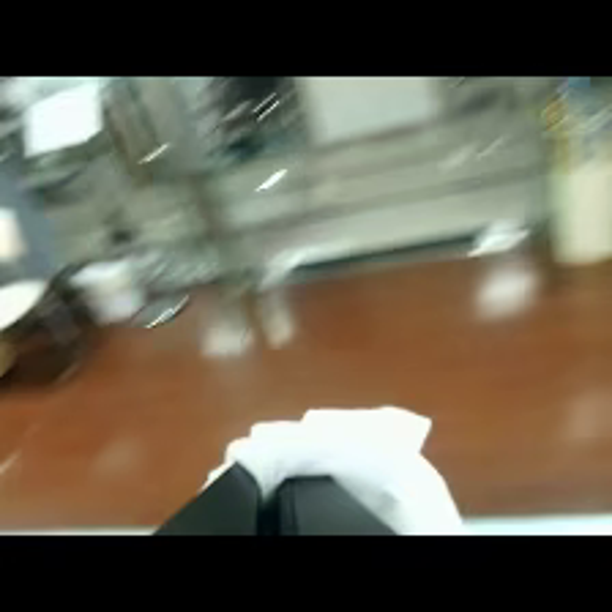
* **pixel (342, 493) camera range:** 153 millimetres
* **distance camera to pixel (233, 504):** 147 millimetres
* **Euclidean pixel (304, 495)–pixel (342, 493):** 9 millimetres
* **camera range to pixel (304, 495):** 155 millimetres
